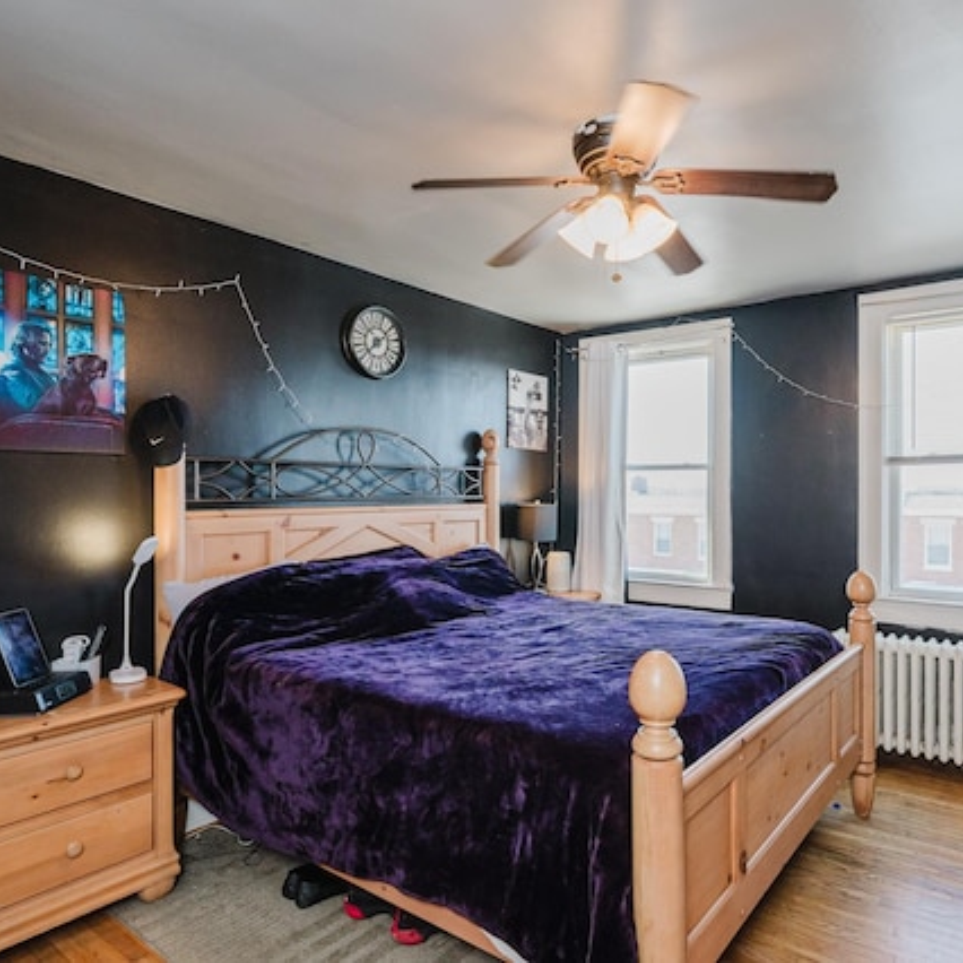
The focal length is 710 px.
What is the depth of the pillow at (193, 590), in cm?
274.8
